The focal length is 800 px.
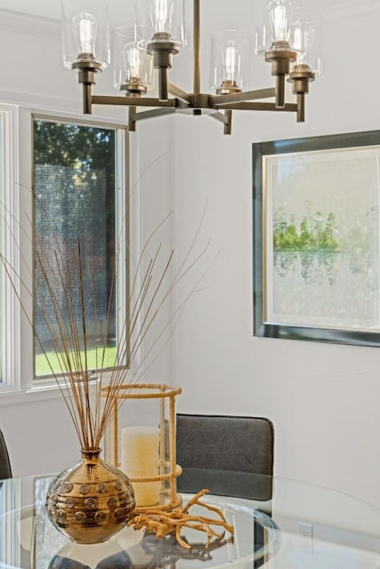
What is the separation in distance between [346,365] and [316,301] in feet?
1.06

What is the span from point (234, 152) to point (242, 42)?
1821 mm

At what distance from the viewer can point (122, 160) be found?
13.9ft

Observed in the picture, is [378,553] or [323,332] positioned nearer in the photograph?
[378,553]

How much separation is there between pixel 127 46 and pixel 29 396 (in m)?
2.05

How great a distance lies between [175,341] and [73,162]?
1108mm

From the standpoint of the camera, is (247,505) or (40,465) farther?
(40,465)

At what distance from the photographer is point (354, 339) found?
3543 millimetres

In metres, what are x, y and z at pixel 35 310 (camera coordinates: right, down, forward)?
(-0.74, 0.12, 3.85)

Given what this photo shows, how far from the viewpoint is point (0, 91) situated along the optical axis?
3630 mm

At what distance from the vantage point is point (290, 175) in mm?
3794

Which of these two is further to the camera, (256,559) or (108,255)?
(108,255)

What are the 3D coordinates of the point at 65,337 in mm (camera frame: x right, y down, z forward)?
(-599, 255, 3867)

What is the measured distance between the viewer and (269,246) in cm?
390

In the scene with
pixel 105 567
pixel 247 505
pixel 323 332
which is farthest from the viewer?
pixel 323 332

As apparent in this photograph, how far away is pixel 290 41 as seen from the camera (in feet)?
6.25

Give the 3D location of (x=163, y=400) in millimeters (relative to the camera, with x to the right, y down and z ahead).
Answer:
(-79, 343, 2380)

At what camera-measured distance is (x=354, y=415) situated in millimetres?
3575

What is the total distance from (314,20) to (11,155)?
201 cm

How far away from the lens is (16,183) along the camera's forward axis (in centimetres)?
372

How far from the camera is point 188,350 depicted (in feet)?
14.1

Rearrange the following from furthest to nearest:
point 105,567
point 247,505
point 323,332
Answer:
point 323,332 → point 247,505 → point 105,567

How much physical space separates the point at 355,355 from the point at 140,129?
1665 millimetres
